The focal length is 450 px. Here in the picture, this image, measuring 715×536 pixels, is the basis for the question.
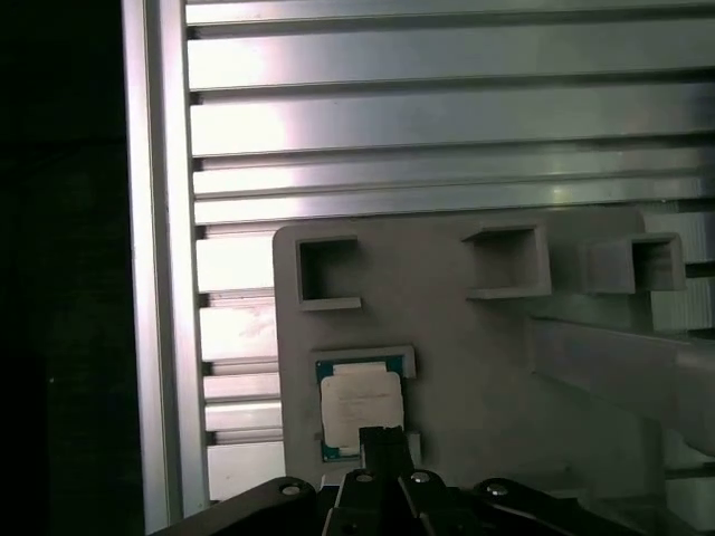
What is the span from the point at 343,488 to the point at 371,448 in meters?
0.033

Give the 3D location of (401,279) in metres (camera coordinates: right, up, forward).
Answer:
(0.026, -0.004, 0.254)

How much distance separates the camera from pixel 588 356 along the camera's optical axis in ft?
0.632

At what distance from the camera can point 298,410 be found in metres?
0.249

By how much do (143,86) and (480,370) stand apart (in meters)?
0.257

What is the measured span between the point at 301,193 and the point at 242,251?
4.8 centimetres

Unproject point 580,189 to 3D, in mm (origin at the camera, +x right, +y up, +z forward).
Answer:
(135, 50, 265)

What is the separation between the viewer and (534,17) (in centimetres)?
26.8

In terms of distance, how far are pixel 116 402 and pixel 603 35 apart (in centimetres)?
116.6

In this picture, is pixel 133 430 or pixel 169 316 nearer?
pixel 169 316

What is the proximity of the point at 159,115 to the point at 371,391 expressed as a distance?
0.202m

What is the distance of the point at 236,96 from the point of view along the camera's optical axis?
26.4cm

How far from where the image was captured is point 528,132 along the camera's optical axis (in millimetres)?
265

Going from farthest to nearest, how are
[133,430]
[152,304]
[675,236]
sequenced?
[133,430]
[152,304]
[675,236]

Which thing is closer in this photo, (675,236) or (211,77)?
(675,236)

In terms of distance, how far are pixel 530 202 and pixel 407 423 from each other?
5.84 inches

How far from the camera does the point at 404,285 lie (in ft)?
0.834

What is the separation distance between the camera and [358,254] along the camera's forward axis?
255 mm

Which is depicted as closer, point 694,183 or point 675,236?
point 675,236

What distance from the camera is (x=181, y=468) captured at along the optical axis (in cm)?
25.4

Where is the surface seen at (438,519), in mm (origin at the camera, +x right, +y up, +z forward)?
(17, -51, 91)

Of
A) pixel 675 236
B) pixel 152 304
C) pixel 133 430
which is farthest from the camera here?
pixel 133 430

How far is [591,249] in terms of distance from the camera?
0.811 feet
